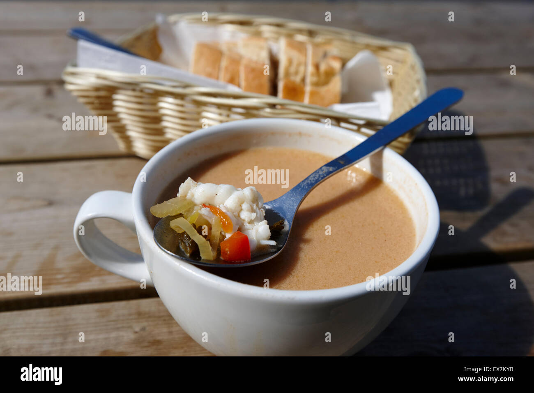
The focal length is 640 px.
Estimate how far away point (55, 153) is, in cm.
42.4
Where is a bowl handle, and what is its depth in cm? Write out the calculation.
Position in the image: (102, 243)
Edges: (92, 195), (135, 280)
Apparent span = sqrt((135 - 92)^2 + (280 - 195)^2) = 95 px
Physical span ≈ 4.3 cm
Distance from the camera = focal length * physical span / apparent span = 640 * 4.3 / 95 = 29.0 cm
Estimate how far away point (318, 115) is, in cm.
36.0
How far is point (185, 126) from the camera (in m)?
0.390
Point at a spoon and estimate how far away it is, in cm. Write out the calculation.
Position in the image: (314, 179)
Edges: (179, 258), (461, 93)
Apparent span = sqrt((461 - 179)^2 + (258 - 93)^2) = 327 px
Physical span ≈ 15.8 cm
Distance from the camera = focal length * physical span / apparent span = 640 * 15.8 / 327 = 30.9 cm
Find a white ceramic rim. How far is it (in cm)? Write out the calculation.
Position in the image: (286, 293)
Edges: (134, 207), (435, 237)
Apparent span = sqrt((435 - 134)^2 + (237 - 207)^2) = 302 px
Physical span ≈ 12.1 cm
Distance from the camera = focal length * physical span / apparent span = 640 * 12.1 / 302 = 25.6 cm
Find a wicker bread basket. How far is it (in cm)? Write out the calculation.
Position in the image: (209, 106)
Edges: (65, 87), (423, 71)
Apparent span = sqrt((423 - 65)^2 + (87 - 71)^2) = 358 px
Physical span ≈ 21.9 cm
Distance from the camera = focal length * physical span / apparent span = 640 * 21.9 / 358 = 39.2 cm
